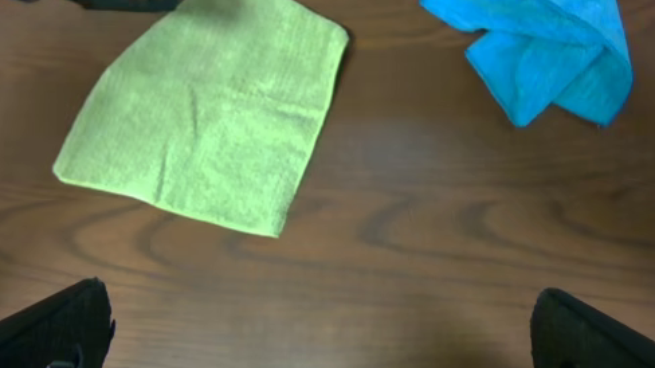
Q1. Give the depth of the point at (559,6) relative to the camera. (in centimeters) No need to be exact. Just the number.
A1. 43

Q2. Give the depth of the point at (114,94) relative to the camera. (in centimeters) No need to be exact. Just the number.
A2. 51

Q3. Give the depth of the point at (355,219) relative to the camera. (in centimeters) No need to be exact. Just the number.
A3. 42

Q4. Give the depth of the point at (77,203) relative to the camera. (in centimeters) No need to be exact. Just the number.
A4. 48

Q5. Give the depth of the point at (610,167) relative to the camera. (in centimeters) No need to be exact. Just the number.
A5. 40

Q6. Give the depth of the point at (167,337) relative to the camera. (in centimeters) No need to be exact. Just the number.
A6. 42

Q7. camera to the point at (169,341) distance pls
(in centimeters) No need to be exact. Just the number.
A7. 41

